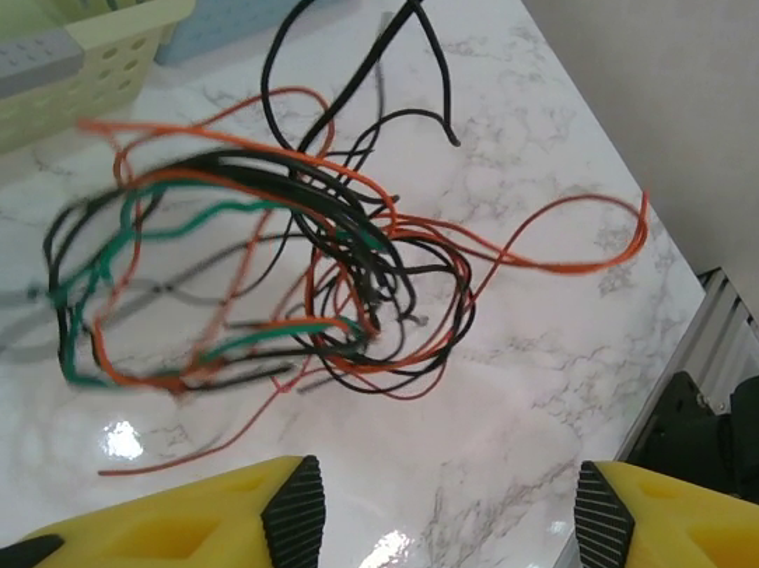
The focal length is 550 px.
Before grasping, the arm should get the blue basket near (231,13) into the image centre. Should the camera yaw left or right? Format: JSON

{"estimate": "left"}

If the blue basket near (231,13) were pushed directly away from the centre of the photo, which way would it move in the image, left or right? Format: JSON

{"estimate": "left"}

